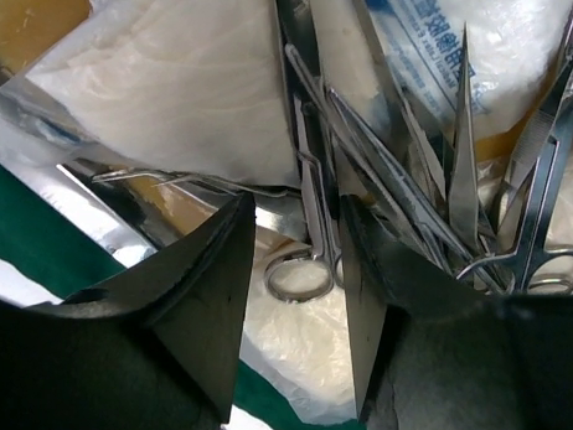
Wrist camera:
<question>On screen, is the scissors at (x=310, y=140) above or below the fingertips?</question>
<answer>In the picture, the scissors at (x=310, y=140) is above the fingertips.</answer>
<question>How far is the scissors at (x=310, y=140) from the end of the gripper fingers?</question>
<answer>Looks like 32 mm.</answer>
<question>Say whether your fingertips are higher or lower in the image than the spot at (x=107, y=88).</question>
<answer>The fingertips are lower in the image.</answer>
